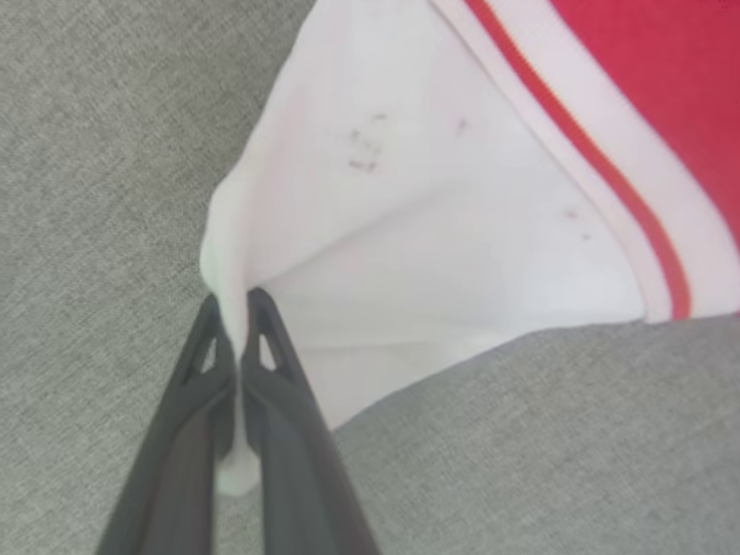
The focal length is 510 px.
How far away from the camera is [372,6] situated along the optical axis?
0.394 ft

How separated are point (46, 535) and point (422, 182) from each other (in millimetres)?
154

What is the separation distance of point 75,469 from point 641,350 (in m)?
0.165

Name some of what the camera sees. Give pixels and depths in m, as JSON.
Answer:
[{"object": "white sleeve", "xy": [429, 211], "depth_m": 0.128}]

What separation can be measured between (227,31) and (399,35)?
43mm

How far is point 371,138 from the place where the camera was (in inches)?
4.77

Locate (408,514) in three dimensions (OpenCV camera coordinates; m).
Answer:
(0.011, 0.070, 0.154)

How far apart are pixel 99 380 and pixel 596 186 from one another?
0.459 feet

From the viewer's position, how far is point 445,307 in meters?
0.133

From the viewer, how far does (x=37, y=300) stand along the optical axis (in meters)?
0.128

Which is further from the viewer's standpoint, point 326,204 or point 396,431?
point 396,431

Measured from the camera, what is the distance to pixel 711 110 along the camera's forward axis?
13.1 cm

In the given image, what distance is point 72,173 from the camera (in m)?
0.124

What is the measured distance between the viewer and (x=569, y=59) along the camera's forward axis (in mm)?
127

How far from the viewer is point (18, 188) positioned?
0.123 m

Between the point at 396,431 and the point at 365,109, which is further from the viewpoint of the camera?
the point at 396,431

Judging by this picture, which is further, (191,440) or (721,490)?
(721,490)

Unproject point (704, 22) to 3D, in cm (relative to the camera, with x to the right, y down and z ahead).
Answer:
(7.7, -6.0, 12.9)
